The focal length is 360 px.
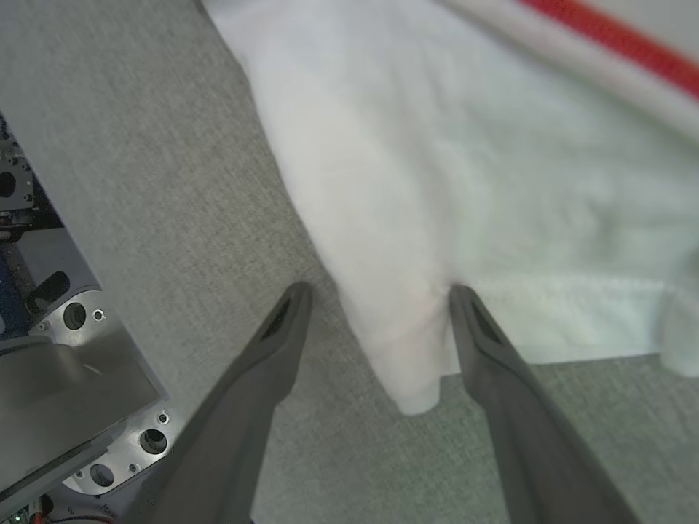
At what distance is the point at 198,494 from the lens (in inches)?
2.16

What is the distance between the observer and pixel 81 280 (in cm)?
30.9

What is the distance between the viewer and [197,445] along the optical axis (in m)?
0.060

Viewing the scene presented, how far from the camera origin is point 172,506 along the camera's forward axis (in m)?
0.053
